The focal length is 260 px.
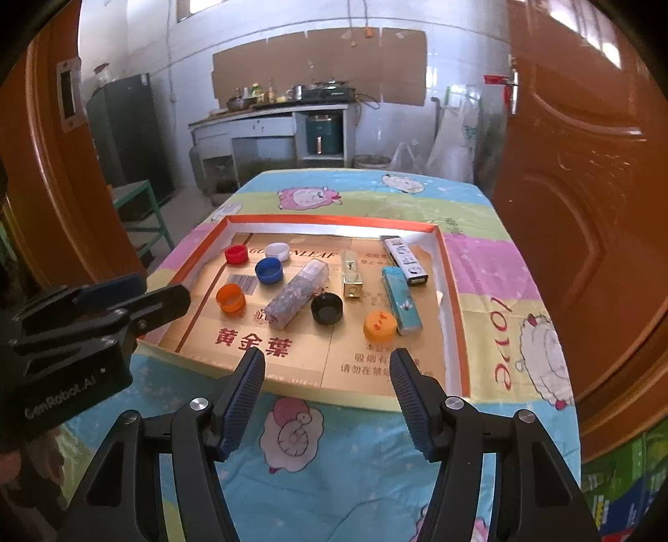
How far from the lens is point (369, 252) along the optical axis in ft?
1.023

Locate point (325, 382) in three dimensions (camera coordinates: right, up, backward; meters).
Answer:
(-0.003, -0.078, -0.196)

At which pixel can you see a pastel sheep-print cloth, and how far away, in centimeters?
(522, 334), 21.3 centimeters

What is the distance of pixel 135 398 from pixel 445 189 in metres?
0.611

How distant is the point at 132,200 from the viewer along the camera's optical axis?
1.814 metres

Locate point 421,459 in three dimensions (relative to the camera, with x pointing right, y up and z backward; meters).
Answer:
(0.065, -0.123, -0.144)

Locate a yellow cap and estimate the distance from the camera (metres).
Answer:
(379, 324), 0.219 metres

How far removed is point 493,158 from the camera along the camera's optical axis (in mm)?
1126

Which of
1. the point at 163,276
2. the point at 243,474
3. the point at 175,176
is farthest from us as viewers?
the point at 175,176

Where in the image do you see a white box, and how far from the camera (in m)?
(405, 261), 0.279 m

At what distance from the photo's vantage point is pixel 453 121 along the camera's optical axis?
1.041 m

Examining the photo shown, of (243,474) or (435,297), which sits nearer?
(243,474)

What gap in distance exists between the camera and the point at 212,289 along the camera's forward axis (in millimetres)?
275

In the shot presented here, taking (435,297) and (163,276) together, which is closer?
(435,297)

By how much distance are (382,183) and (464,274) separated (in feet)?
0.932

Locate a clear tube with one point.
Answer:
(297,296)

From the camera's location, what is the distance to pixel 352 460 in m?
0.149

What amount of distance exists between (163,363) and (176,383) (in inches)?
1.19

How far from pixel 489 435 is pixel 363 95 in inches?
80.75

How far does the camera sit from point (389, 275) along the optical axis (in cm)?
26.1

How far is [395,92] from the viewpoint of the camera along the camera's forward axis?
146.5cm

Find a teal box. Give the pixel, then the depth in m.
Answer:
[401, 300], 0.236 m

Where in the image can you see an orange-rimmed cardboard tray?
[453,317]
